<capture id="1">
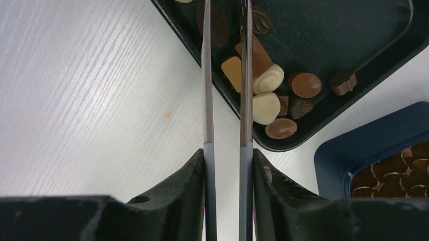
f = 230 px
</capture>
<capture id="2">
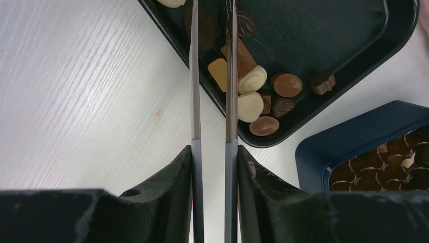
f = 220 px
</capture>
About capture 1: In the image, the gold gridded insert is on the right.
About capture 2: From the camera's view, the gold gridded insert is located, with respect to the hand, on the right.
